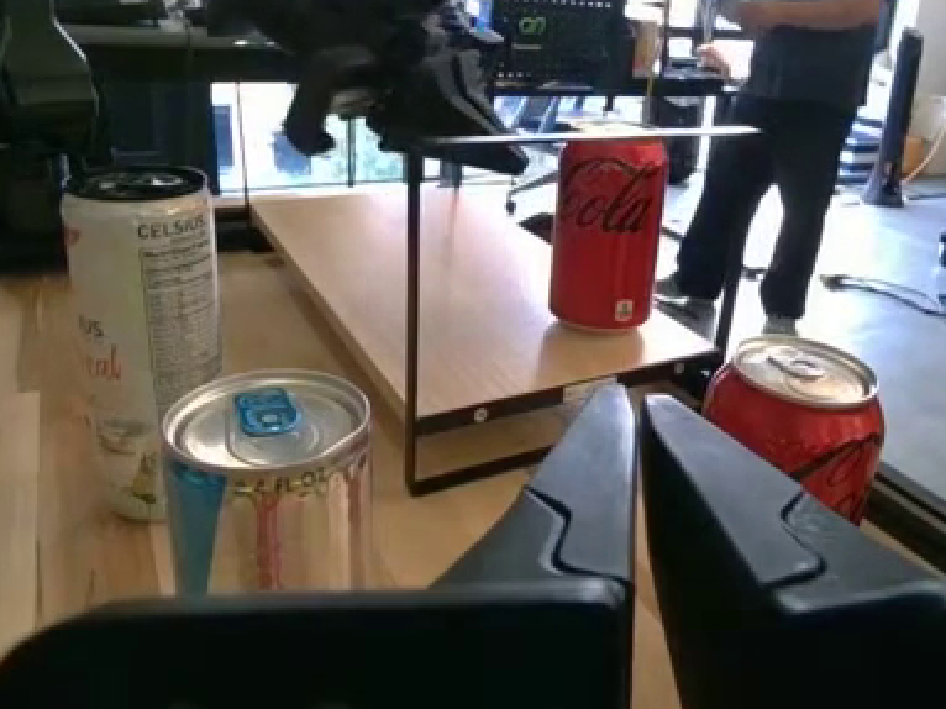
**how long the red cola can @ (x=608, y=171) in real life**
~4.4 inches

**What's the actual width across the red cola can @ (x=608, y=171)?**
~2.4 inches

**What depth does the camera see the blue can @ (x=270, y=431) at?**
~8.1 inches

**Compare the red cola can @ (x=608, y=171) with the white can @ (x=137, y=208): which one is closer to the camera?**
the white can

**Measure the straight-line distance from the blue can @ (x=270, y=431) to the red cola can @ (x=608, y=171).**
~11.1 inches

